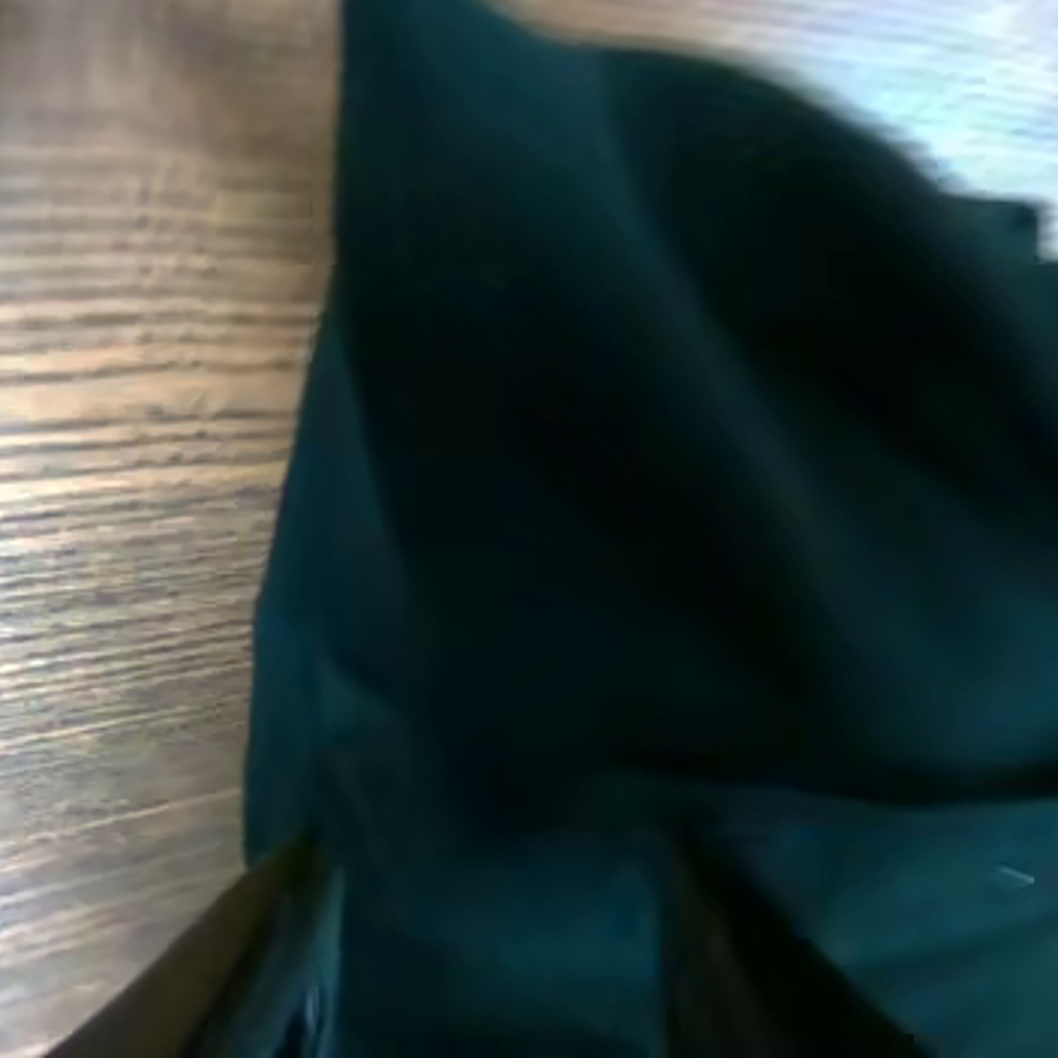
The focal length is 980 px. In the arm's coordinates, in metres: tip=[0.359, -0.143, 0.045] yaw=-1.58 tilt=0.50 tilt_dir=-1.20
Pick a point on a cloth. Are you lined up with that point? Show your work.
Cloth: pixel (849, 545)
Where the gripper would land: (330, 655)
Gap right in the image: about 0.094 m
Gap up in the image: about 0.007 m
Image right, in the arm's axes = (cos(yaw), sin(yaw)) = (cos(-1.58), sin(-1.58)) = (-0.009, -1.000)
Image up, in the arm's axes = (-sin(yaw), cos(yaw)) = (1.000, -0.009)
Move = gap right * image right + gap up * image up = 0.094 * (-0.009, -1.000) + 0.007 * (1.000, -0.009) = (0.006, -0.094) m
Goal = tip + move = (0.359, -0.143) + (0.006, -0.094) = (0.365, -0.237) m
Length of the move = sqrt(0.006^2 + (-0.094)^2) = 0.094 m
Lined up (within 0.02 m)? 0.094 >= 0.02, so no
